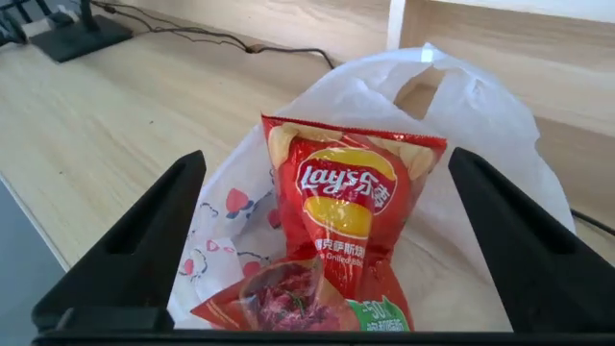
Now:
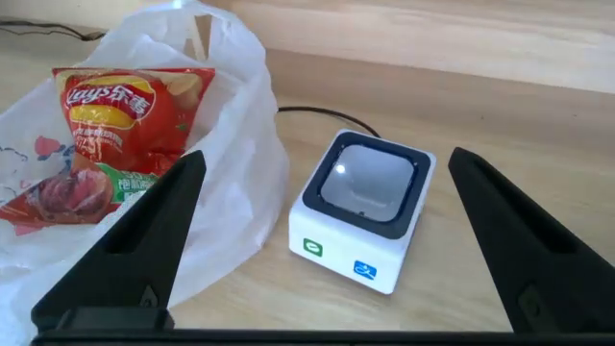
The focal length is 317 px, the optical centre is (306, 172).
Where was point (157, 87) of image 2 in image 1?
[399, 172]
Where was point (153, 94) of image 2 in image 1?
[395, 182]
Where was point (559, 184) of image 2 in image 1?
out of view
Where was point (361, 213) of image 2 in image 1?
out of view
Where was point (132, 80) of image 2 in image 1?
[376, 161]
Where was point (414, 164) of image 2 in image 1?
out of view
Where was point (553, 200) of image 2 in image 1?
out of view
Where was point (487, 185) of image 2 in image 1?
on the gripper
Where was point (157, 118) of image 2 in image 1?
[391, 212]
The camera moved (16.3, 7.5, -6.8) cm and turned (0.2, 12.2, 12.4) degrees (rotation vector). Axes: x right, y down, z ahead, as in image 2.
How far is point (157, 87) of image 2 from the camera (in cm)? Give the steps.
In image 1: (399, 172)
Lens distortion: small
Without the rotation = (399, 172) rotated by (-0.2, -12.2, -12.4) degrees = (328, 161)
Shift in x = 328 − 157 = 171 px
Pixels from centre = 328 − 306 = 22 px
Depth = (focal length × move right − pixels from centre × move ahead) ÷ shift = (317 × 16.3 − 22 × (-6.8)) ÷ 171 = (5167.1 − (-149.6)) ÷ 171 = 5316.7 ÷ 171 = 31.1 cm
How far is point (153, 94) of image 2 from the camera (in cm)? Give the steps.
In image 1: (395, 182)
Lens distortion: small
Without the rotation = (395, 182) rotated by (-0.2, -12.2, -12.4) degrees = (326, 171)
Shift in x = 326 − 153 = 173 px
Pixels from centre = 326 − 306 = 20 px
Depth = (focal length × move right − pixels from centre × move ahead) ÷ shift = (317 × 16.3 − 20 × (-6.8)) ÷ 173 = (5167.1 − (-136)) ÷ 173 = 5303.1 ÷ 173 = 30.7 cm
